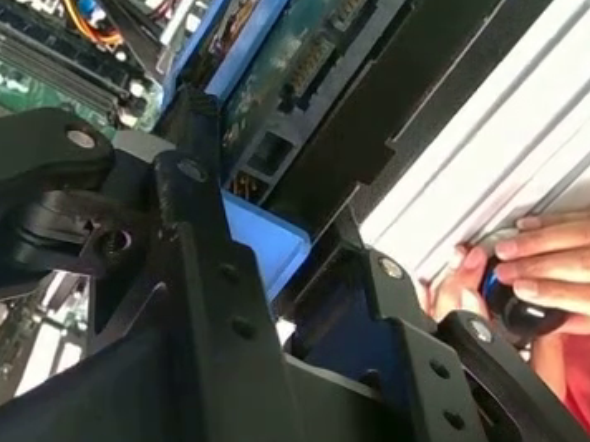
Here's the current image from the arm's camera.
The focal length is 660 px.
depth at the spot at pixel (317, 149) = 12.9 centimetres
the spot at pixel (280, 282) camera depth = 12.9 centimetres
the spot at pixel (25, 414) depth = 6.3 centimetres
